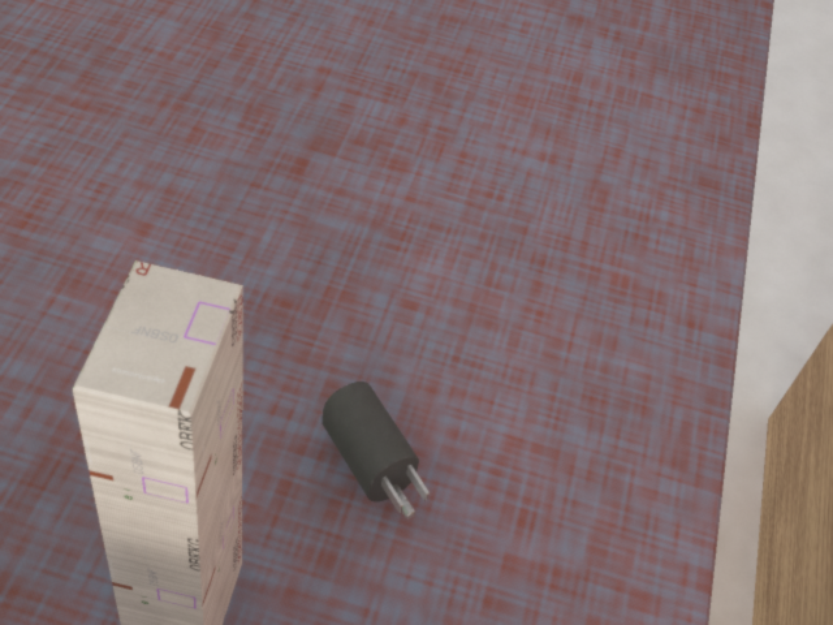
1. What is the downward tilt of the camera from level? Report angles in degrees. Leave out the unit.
50
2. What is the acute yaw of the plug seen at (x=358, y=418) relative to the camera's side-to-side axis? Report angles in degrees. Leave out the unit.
59
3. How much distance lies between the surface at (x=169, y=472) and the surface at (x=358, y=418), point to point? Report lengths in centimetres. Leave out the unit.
16.8
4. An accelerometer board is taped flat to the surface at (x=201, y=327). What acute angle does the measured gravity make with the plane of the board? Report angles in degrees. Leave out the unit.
90
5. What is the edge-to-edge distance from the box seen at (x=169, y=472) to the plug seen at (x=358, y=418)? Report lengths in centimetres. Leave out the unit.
6.0
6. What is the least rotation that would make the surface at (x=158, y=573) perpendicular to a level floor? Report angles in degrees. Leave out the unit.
0
